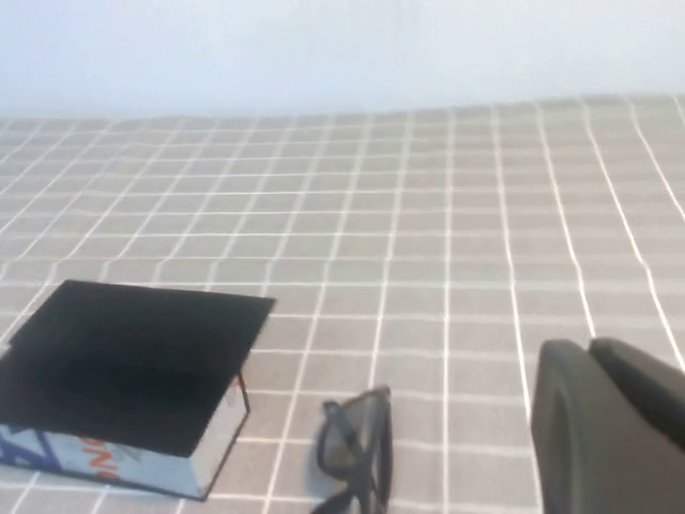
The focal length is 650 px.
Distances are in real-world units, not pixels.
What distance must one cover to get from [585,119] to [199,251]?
463 mm

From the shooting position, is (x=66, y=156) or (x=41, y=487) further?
(x=66, y=156)

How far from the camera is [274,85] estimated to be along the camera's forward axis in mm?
837

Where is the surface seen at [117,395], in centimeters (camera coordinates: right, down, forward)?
(-13.3, 7.5, 39.0)

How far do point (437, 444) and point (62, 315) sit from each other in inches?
10.73

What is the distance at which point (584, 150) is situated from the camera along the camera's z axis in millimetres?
686

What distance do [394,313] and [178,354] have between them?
166 mm

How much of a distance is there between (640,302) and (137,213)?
47.7 cm

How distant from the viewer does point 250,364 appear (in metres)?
0.461

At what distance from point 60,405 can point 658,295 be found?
0.414 meters

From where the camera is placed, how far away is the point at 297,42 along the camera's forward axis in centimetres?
80.1

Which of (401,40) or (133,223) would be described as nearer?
(133,223)

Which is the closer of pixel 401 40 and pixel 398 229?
pixel 398 229

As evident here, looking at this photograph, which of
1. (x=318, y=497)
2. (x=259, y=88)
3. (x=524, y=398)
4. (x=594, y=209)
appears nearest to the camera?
(x=318, y=497)

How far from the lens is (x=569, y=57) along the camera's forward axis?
0.765 metres

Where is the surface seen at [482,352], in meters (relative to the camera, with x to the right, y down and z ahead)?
(0.097, 0.056, 0.447)

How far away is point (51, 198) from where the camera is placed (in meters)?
0.722

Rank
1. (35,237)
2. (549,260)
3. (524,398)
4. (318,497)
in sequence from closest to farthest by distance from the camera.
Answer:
(318,497) < (524,398) < (549,260) < (35,237)

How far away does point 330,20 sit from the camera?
780 mm

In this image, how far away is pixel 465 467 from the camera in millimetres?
371

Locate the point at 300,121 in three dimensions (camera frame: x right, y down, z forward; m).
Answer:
(-0.052, -0.193, 0.840)

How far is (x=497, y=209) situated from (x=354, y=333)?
8.38 inches

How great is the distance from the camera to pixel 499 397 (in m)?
0.412
